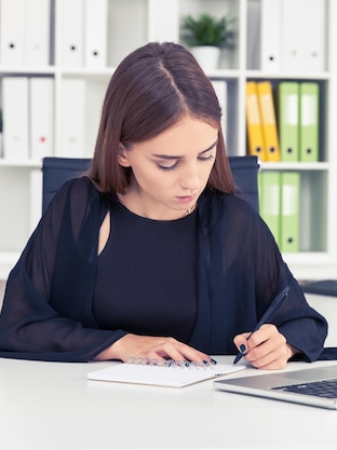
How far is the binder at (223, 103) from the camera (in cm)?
340.0
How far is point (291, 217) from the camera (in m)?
3.445
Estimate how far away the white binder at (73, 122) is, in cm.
333.8
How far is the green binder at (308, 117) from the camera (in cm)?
345.7
